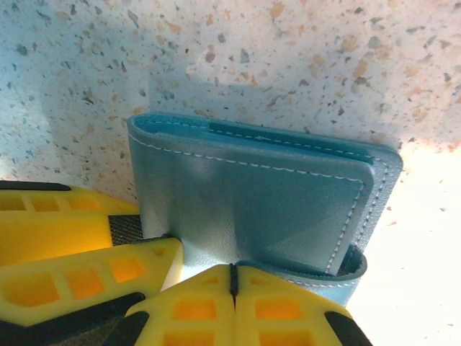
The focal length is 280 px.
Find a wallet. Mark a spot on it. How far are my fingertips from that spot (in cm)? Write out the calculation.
Where the fingertips would meet: at (235, 280), depth ≈ 9.3 cm
Wallet: at (285, 203), depth ≈ 7.9 cm
Ahead = object depth - fingertip depth = 7.9 - 9.3 = -1.4 cm
Right of the fingertips ≈ 1.4 cm
Down from the fingertips ≈ -2.7 cm
Total distance = √(ahead² + right² + down²) = √((-1.4)² + 1.4² + (-2.7)²) = 3.3 cm
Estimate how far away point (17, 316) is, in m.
0.055
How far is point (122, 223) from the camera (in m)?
0.107
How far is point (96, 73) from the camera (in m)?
0.089
